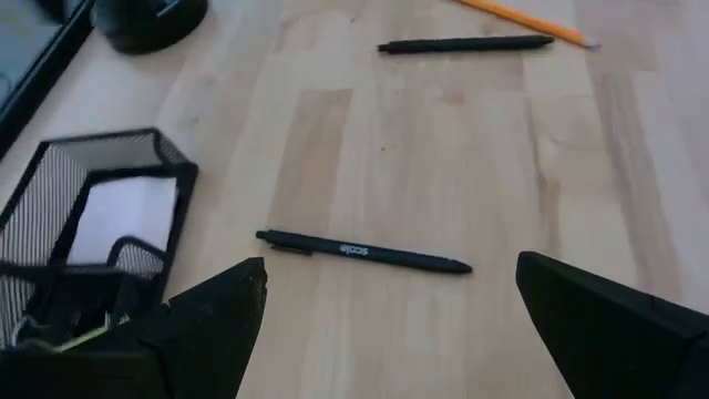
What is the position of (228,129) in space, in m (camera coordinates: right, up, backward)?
(-0.114, 0.066, -0.316)

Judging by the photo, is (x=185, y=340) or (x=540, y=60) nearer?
(x=185, y=340)

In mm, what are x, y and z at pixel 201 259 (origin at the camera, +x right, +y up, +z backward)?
(-113, -41, -259)

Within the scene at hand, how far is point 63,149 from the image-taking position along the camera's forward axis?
282mm

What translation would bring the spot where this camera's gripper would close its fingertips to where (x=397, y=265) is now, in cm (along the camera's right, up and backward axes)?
(1.5, -2.1, -12.1)

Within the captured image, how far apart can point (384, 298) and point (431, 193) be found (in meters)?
0.080

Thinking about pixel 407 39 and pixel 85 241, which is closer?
pixel 85 241

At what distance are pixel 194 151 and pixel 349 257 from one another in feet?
0.575

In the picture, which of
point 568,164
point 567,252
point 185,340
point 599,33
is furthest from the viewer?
point 599,33

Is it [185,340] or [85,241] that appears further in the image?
[85,241]

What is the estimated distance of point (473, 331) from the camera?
0.204 m

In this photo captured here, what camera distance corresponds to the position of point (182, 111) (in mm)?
339

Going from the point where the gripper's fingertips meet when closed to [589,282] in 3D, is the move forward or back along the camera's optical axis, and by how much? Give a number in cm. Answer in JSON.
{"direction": "back", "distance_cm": 2.8}

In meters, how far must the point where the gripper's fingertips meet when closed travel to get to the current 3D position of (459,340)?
0.121

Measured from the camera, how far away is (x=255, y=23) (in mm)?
384

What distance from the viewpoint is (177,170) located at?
10.98 inches

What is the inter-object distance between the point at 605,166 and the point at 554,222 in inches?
2.17

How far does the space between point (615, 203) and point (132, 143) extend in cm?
34.0

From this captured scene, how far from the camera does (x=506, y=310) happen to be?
206 millimetres

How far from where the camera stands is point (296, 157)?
28.7 cm

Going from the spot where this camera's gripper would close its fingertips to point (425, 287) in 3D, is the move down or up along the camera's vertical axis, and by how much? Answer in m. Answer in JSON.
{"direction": "down", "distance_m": 0.033}

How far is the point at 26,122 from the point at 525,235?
1.605 feet

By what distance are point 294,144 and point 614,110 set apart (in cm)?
24.0

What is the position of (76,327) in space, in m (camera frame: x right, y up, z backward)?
(-0.182, -0.081, -0.231)

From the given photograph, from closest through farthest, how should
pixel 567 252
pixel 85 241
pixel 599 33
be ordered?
pixel 567 252 < pixel 85 241 < pixel 599 33

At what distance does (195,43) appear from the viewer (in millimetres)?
387

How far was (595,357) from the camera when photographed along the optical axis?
0.076m
